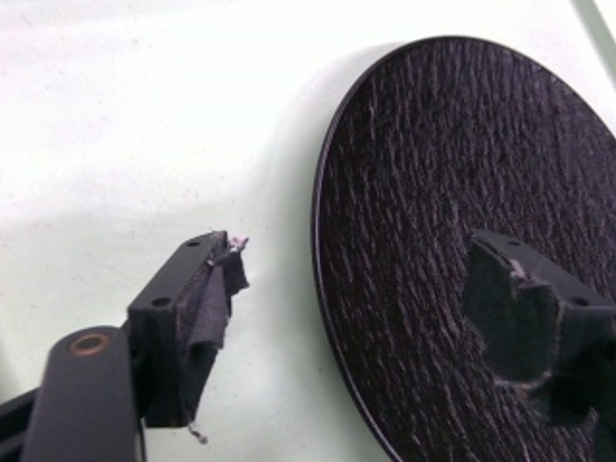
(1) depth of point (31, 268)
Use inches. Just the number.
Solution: 4.9
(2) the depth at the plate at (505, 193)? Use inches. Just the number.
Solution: 7.9
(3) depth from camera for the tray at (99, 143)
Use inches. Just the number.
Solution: 5.6
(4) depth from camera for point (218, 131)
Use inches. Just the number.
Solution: 6.3
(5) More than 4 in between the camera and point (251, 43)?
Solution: Yes
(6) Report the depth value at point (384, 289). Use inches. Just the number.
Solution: 6.3
